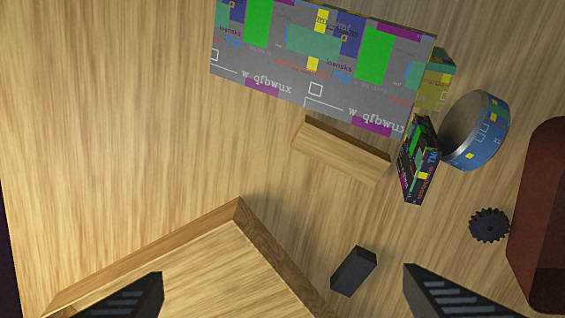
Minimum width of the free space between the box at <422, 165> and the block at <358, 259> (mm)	139 millimetres
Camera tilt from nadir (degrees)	30 degrees
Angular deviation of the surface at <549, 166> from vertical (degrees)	0 degrees
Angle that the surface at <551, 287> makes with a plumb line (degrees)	0 degrees
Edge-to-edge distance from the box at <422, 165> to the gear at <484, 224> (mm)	112 millimetres
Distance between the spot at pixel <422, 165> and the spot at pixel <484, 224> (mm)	181 millimetres
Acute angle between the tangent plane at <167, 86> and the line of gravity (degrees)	90 degrees
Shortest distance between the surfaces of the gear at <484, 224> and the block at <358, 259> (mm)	127 millimetres
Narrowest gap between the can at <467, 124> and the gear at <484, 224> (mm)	102 millimetres
